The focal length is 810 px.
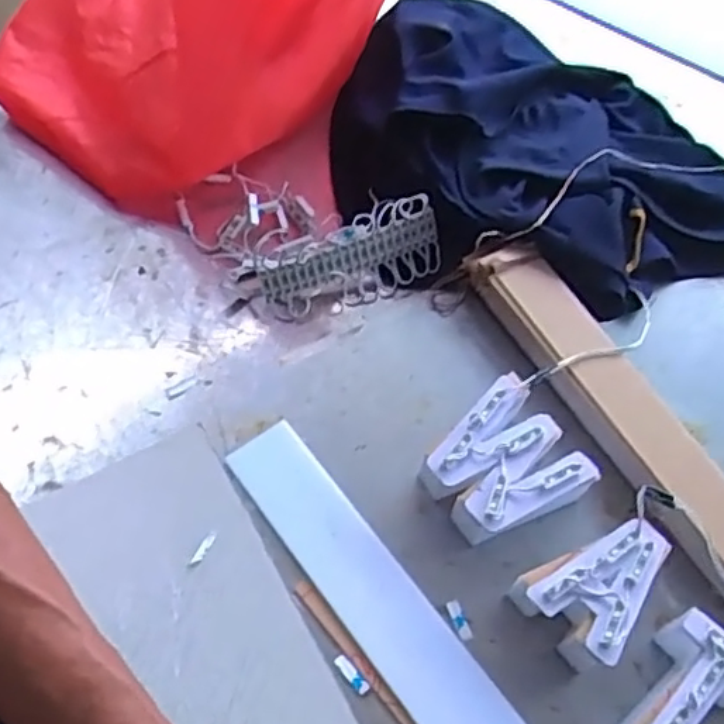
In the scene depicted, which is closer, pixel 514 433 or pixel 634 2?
pixel 514 433

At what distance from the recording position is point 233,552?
0.506m

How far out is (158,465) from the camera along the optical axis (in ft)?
1.759

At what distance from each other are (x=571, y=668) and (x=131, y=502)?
0.289 m

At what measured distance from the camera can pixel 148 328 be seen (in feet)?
1.910

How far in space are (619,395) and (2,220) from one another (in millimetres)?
475

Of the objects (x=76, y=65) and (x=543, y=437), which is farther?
(x=76, y=65)

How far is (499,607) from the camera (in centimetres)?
50.6

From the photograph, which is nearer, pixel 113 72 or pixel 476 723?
pixel 476 723

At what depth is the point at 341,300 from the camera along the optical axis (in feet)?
2.017

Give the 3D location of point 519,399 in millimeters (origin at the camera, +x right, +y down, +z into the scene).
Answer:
(101, 24, 527)

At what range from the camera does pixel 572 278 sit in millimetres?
580

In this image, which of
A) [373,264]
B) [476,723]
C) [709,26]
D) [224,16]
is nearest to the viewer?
[476,723]

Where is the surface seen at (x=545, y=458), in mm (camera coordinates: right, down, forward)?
(113, 59, 505)

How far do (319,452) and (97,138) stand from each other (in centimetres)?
30.7

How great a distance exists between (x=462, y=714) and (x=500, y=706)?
0.076 feet

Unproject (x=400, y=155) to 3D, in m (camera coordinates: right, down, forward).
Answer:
(0.029, -0.157, 0.622)

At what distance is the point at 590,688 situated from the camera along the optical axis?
0.487m

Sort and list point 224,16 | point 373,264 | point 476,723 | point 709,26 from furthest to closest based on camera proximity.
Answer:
1. point 709,26
2. point 373,264
3. point 224,16
4. point 476,723

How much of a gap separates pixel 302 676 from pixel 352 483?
12.5cm

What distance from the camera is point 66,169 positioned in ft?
2.156

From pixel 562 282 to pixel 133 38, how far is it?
1.221 feet

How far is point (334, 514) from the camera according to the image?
0.527m
